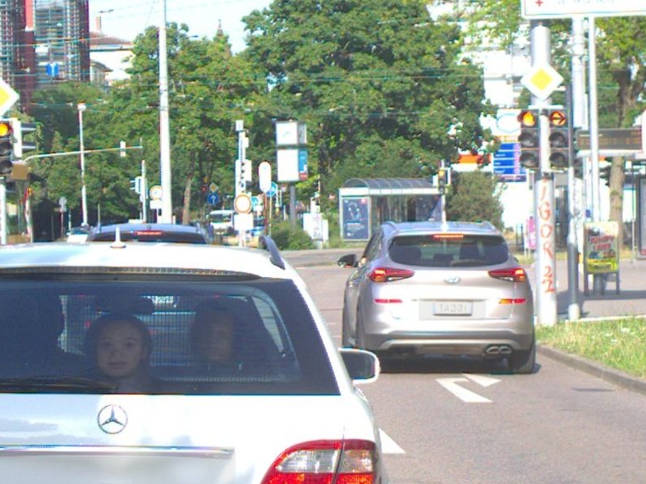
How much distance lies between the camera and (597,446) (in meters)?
20.2

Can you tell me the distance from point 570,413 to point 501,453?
434cm

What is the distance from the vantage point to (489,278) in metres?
29.4

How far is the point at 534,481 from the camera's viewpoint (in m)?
17.4

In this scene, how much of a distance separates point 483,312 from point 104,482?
70.1 feet

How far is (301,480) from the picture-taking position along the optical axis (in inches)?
322

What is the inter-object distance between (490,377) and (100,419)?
2110 centimetres

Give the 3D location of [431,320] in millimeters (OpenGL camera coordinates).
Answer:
(1126, -815, -29398)

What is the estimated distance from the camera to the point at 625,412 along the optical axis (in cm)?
2406

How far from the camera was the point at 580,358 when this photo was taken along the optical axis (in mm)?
32792

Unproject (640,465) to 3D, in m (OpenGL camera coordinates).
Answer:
(2.09, -1.46, -18.61)

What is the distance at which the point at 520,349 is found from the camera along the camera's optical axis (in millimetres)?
29884

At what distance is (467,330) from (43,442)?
70.3 ft

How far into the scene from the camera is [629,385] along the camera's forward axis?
2811 cm

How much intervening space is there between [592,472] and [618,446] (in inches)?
84.6

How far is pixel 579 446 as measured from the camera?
20.2 meters

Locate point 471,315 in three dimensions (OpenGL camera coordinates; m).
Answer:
(1.55, -0.76, -29.41)

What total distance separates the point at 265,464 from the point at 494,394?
1827 centimetres
